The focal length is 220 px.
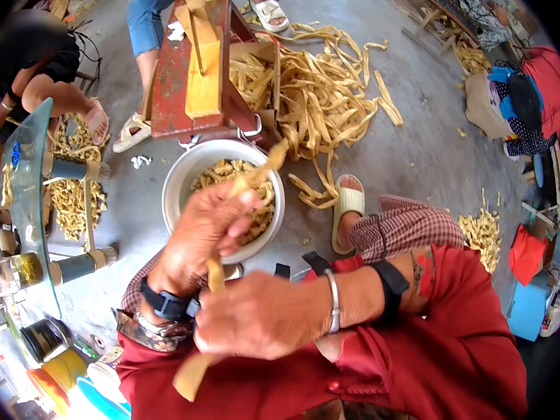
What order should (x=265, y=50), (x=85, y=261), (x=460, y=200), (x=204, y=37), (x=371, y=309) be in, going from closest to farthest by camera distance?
(x=371, y=309), (x=204, y=37), (x=265, y=50), (x=85, y=261), (x=460, y=200)

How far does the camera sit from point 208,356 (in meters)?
0.134

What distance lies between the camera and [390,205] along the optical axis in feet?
1.635

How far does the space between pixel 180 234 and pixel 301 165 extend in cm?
54.4

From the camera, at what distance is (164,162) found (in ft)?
2.182

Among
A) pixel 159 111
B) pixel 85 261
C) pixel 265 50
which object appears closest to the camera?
pixel 159 111

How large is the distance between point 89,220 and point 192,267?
2.268 ft

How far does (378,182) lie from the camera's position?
2.292 feet

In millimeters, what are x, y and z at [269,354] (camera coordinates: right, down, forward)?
(-7, 119, 148)

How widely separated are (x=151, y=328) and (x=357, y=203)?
0.606m

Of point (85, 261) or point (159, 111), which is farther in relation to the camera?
point (85, 261)

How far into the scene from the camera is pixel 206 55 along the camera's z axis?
0.231 m

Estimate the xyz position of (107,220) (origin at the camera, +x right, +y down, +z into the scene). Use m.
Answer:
(-0.689, 0.045, 0.664)

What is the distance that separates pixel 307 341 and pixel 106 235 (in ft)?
2.898

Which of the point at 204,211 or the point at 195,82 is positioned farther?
the point at 195,82

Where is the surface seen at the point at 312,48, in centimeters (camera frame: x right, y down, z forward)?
(13.6, -62.8, 65.9)

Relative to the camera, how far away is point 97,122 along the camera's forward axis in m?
0.605

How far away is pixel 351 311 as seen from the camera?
6.88 inches

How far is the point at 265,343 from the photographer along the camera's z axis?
13.5 centimetres

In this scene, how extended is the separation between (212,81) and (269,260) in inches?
22.08

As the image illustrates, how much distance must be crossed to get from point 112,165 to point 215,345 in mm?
859

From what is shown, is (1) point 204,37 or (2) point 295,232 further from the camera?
(2) point 295,232

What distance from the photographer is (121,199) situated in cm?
66.4
